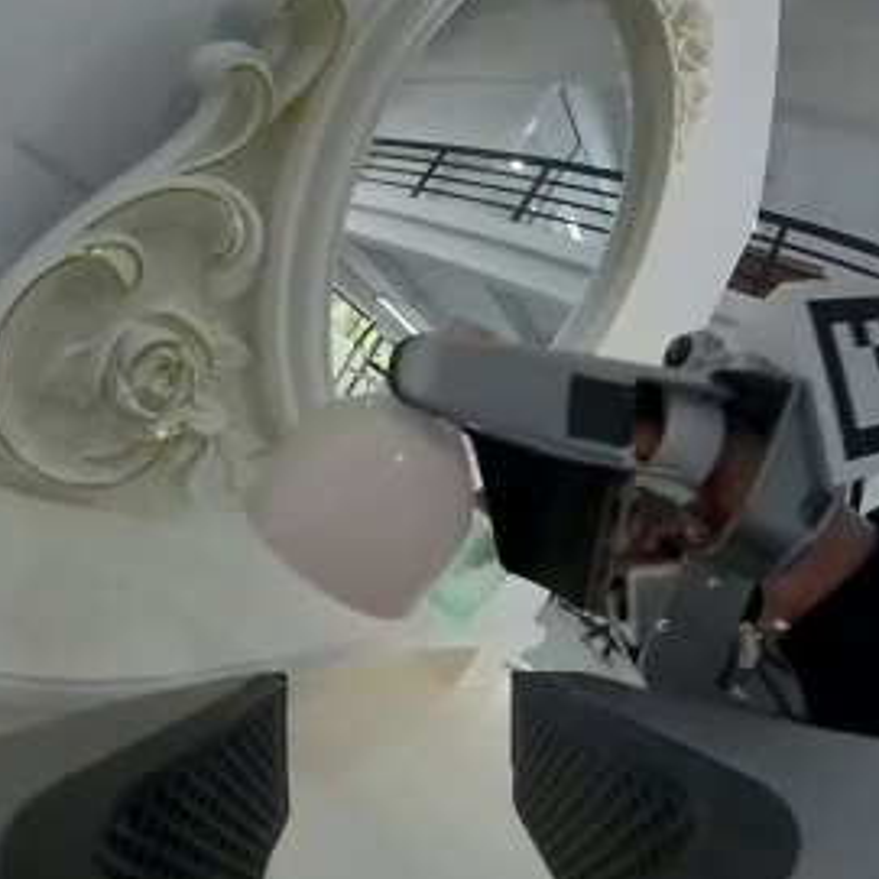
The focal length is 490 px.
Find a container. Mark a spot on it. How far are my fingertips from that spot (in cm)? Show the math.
Where the fingertips would meet: pixel (455, 653), depth ≈ 11.0 cm
Container: pixel (358, 507), depth ≈ 15.2 cm
Ahead = object depth − fingertip depth = 15.2 − 11.0 = 4.2 cm
Right of the fingertips ≈ -2.8 cm
Down from the fingertips ≈ -2.8 cm
Total distance = √(ahead² + right² + down²) = √(4.2² + (-2.8)² + (-2.8)²) = 5.8 cm
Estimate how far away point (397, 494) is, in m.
0.15
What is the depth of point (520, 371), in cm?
14.5
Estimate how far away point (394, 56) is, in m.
0.25
